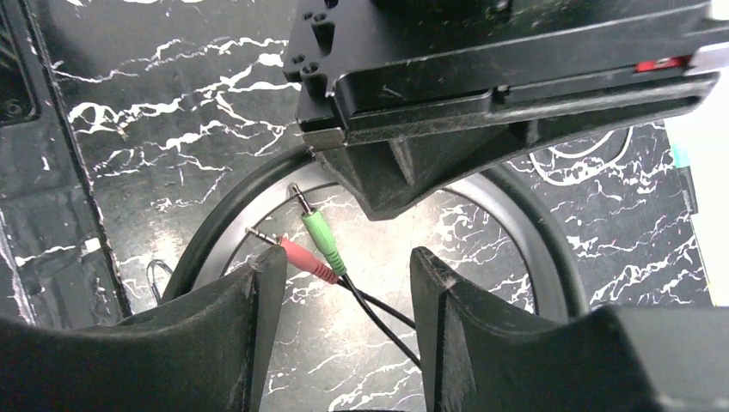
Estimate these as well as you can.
Report the point-to-point distance between the point at (438, 42) and the point at (501, 195). Use cm. Use a full sentence. -> Between the point at (438, 42) and the point at (501, 195), the distance is 8.4 cm.
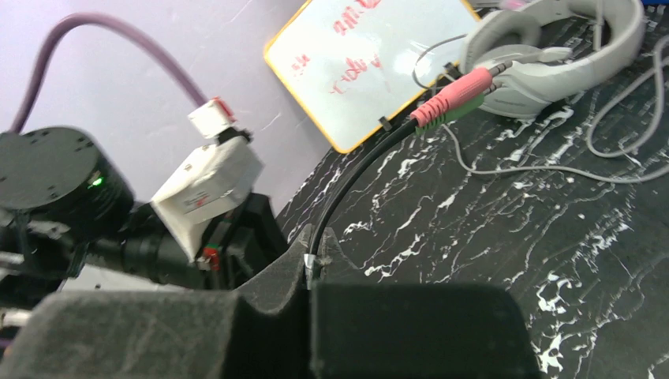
Report the point-to-point distance between the point at (339, 95) and the point at (107, 134). Use cm. Use a full sentence. -> Between the point at (339, 95) and the point at (107, 134), the distance is 46.4 cm.
